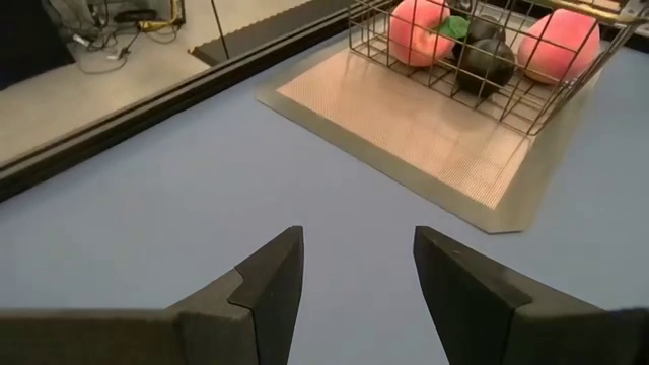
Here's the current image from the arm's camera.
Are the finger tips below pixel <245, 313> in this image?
No.
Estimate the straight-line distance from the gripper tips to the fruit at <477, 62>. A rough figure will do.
Approximately 0.32 meters.
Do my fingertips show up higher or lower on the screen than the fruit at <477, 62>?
Lower.
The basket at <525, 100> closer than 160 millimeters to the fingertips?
No.
